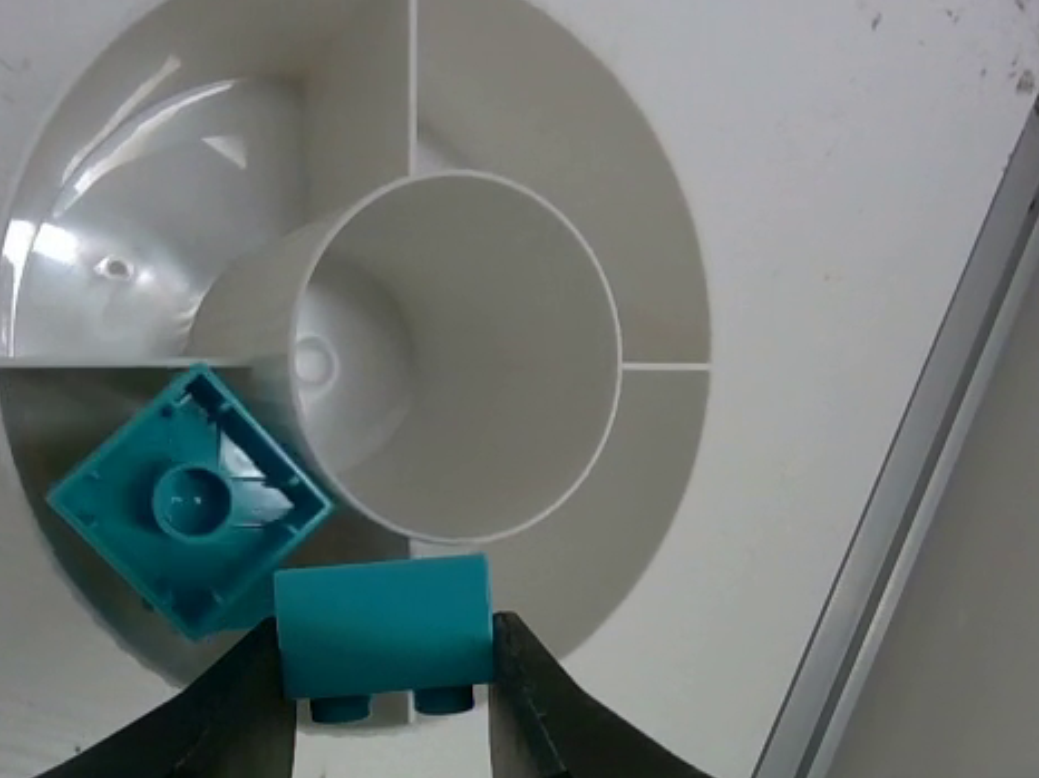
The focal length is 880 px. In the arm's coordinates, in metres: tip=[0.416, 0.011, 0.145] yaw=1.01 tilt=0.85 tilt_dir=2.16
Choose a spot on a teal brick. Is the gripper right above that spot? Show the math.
Teal brick: at (382, 629)
Going straight down, the gripper lands at: (395, 635)
Error right in the picture ≈ -0.008 m
Error up in the picture ≈ 0.005 m
Picture right, in the arm's axes = (cos(yaw), sin(yaw)) = (cos(1.01), sin(1.01)) = (0.532, 0.847)
Picture up, in the arm's axes = (-sin(yaw), cos(yaw)) = (-0.847, 0.532)
Move = error right × picture right + error up × picture up = -0.008 × (0.532, 0.847) + 0.005 × (-0.847, 0.532) = (-0.008, -0.004) m
New position = tip + move = (0.416, 0.011) + (-0.008, -0.004) = (0.408, 0.007) m
Length of the move = √((-0.008)² + (-0.004)²) = 0.009 m
Lined up (within 0.02 m)? 0.009 < 0.02, so yes
